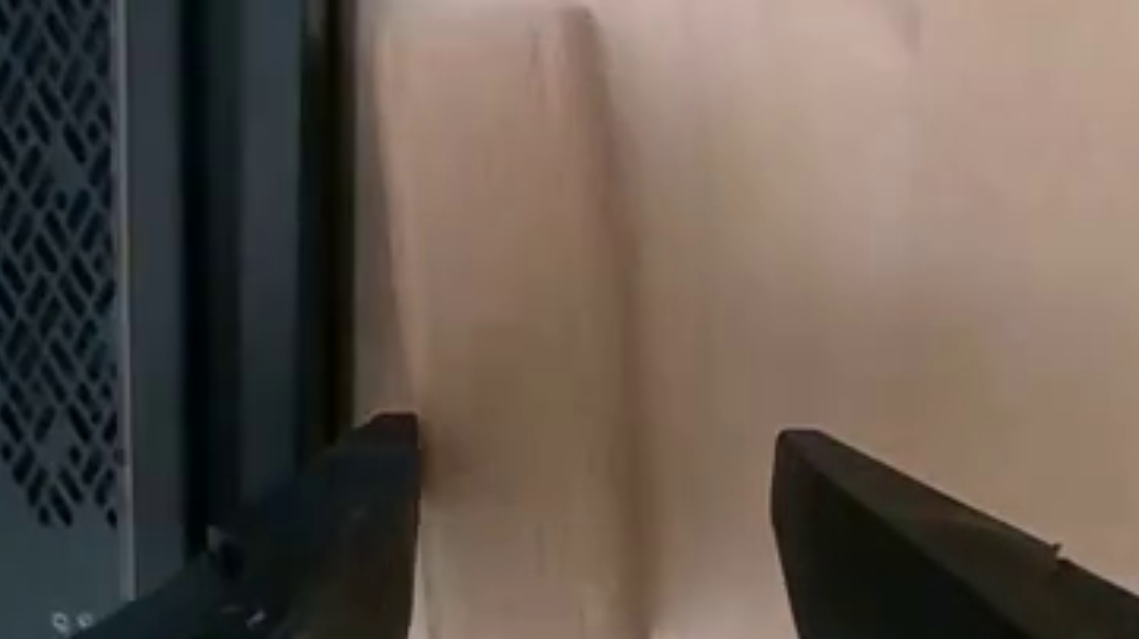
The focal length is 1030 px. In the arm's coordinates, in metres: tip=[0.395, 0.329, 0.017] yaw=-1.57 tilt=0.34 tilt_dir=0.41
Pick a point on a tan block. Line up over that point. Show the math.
Tan block: at (507, 333)
Going straight down, the gripper lands at: (628, 464)
Gap right in the image ≈ -0.013 m
Gap up in the image ≈ 0.014 m
Image right, in the arm's axes = (cos(yaw), sin(yaw)) = (cos(-1.57), sin(-1.57)) = (0.001, -1.000)
Image up, in the arm's axes = (-sin(yaw), cos(yaw)) = (1.000, 0.001)
Move = gap right × image right + gap up × image up = -0.013 × (0.001, -1.000) + 0.014 × (1.000, 0.001) = (0.014, 0.013) m
Goal = tip + move = (0.395, 0.329) + (0.014, 0.013) = (0.409, 0.342) m
Distance to move = √(0.014² + 0.013²) = 0.019 m
Lined up before the move (within 0.02 m)? 0.019 < 0.02, so yes
